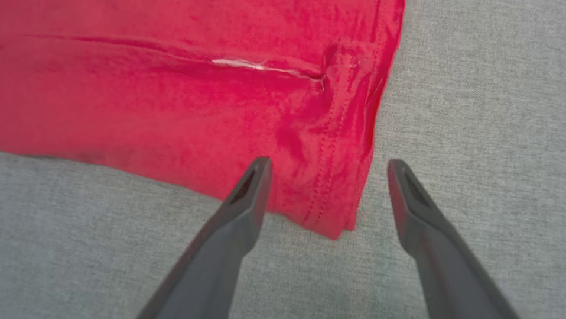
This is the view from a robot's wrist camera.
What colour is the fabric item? The fabric item is bright red.
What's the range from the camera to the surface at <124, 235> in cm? 15.9 centimeters
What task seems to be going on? The gripper seems to be handling a piece of cloth, perhaps to fold or straighten it.
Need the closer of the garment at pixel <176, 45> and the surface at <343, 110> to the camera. the surface at <343, 110>
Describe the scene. A red piece of cloth, possibly a garment, lies on a grey textured surface and extends out of view at the top and left. Two dark gripper fingers reach in from the bottom, on either side of a corner of the cloth.
